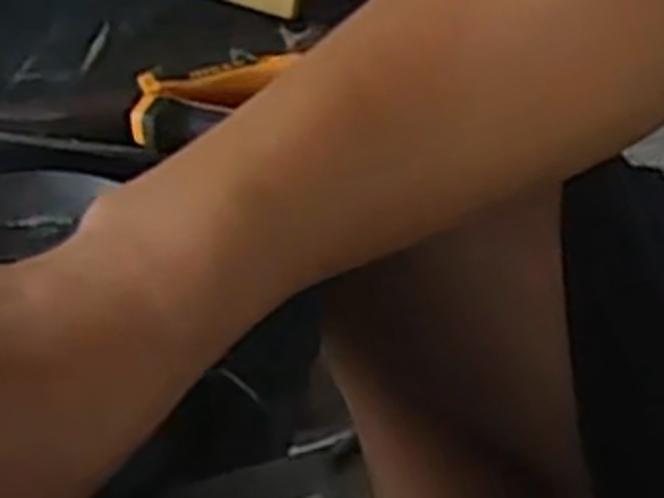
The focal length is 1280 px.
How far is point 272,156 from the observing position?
350 mm

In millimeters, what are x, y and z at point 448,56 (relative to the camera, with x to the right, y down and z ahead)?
(33, -55, 367)

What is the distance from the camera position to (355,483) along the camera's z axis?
0.937 metres

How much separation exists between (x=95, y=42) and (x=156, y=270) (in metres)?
0.250

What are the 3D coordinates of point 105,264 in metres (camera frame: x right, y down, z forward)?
(-0.061, 0.004, 0.341)

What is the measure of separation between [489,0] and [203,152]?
94 millimetres

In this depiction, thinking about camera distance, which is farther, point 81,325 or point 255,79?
point 255,79

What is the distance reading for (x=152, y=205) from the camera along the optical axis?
35.3 cm

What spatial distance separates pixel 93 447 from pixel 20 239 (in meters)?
0.186

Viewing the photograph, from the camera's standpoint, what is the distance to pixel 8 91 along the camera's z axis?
55.4 centimetres

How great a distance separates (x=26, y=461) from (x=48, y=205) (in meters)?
0.190

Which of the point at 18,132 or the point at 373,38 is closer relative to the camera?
the point at 373,38

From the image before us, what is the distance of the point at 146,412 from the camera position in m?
0.338

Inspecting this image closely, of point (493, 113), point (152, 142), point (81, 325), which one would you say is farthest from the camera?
point (152, 142)

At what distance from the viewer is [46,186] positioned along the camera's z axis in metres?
0.486

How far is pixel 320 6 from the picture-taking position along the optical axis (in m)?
0.588

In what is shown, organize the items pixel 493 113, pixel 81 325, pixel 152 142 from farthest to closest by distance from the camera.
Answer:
pixel 152 142 > pixel 493 113 > pixel 81 325

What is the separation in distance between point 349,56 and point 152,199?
68mm

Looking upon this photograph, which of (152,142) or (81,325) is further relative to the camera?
(152,142)

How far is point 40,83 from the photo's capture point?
566 millimetres

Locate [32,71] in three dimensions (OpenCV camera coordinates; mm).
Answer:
(-138, -81, 580)

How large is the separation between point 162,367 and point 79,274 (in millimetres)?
33

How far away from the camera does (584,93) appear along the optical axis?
390 millimetres
